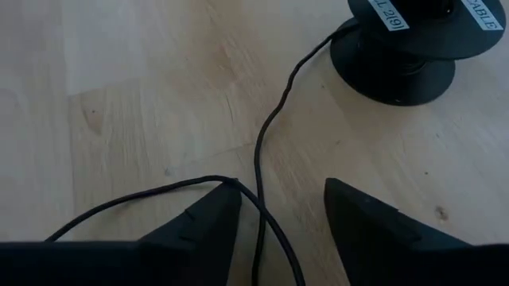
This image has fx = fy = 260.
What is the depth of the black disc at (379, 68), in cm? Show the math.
True size ≈ 6.3 cm
Opposite edges: (330, 52), (444, 91)
Size in the image = √((444 - 330)² + (91 - 52)²) = 120 px
Distance = focal length × true size / size in the image = 260 × 6.3 / 120 = 13.7 cm
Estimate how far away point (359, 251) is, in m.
0.08
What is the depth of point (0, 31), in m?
0.15
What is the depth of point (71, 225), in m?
0.10
